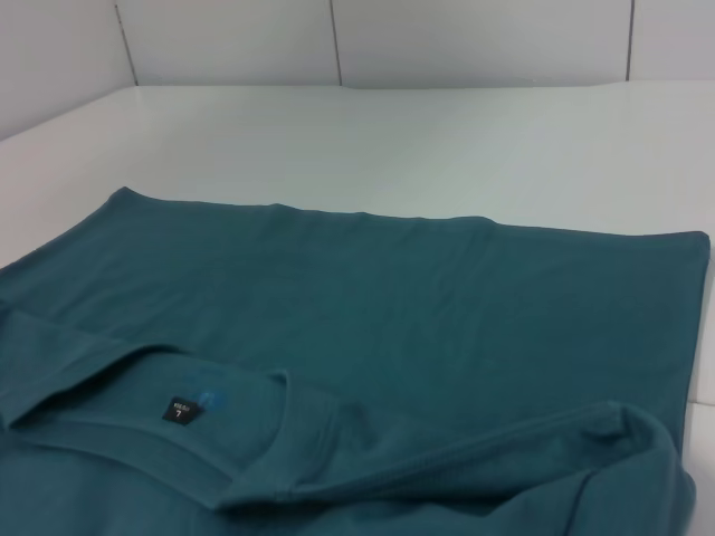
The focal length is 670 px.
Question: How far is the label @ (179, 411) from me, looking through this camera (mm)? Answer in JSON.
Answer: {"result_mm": 356}

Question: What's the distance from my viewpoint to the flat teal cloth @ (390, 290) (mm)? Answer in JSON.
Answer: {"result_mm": 476}

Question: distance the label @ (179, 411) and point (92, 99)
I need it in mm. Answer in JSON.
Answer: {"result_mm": 855}

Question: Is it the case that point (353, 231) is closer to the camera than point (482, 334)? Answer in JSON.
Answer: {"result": false}

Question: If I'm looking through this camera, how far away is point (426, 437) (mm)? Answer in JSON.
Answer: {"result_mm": 319}

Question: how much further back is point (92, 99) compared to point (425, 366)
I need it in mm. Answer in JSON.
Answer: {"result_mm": 671}

